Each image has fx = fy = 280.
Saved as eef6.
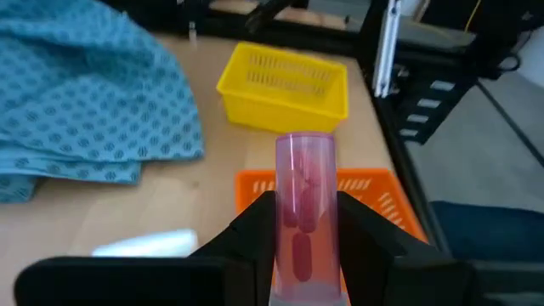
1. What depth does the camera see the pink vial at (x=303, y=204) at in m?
Roughly 0.088m
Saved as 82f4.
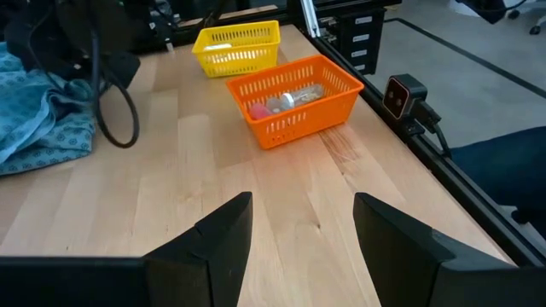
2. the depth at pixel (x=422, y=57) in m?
Roughly 1.978m
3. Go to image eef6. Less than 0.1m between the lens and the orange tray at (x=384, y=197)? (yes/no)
No
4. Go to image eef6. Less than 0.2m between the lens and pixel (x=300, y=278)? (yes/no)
Yes
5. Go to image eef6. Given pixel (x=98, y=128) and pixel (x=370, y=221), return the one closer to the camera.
Pixel (x=370, y=221)
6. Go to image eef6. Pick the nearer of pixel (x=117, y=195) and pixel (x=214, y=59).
Pixel (x=117, y=195)
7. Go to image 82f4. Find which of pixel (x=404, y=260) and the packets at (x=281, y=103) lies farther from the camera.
The packets at (x=281, y=103)
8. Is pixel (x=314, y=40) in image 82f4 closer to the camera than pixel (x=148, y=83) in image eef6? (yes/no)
No
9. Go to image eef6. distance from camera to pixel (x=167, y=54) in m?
Roughly 0.308m
